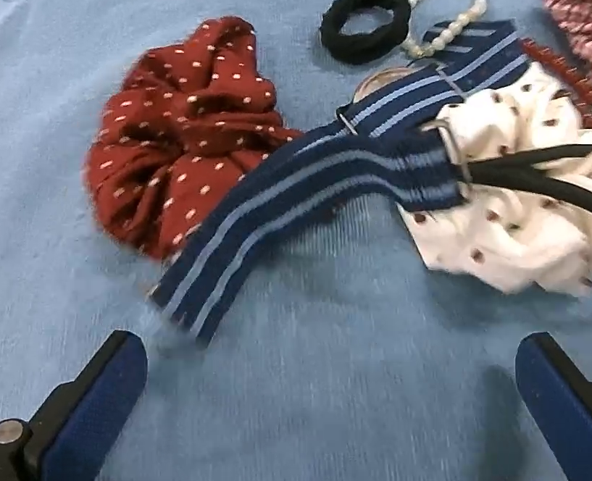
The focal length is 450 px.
Query: How much extra depth does the spot at pixel (368, 180) have over the spot at pixel (490, 435)? Use a full sentence.
Result: The depth of the spot at pixel (368, 180) exceeds that of the spot at pixel (490, 435) by 2.1 cm.
Query: What's the distance to the spot at pixel (297, 365) from the camera position? Answer in a sentence.
Result: The distance from the camera to the spot at pixel (297, 365) comes out to 11.7 cm.
Query: Check: the spot at pixel (47, 289) nearer than 30 cm to camera?
Result: Yes.
Query: So how far away from us is the spot at pixel (453, 225) in this picture? Use a full sentence.
Result: In this image, the depth of the spot at pixel (453, 225) is roughly 11.7 cm.
Query: How far away from the viewer does the spot at pixel (198, 370) sit? Use a full sentence.
Result: The camera sees the spot at pixel (198, 370) at a depth of 11.7 cm.
Query: How far into the scene is the spot at pixel (319, 364), counting from the camera? Use a full sentence.
Result: The spot at pixel (319, 364) appears at a camera distance of 11.7 cm.
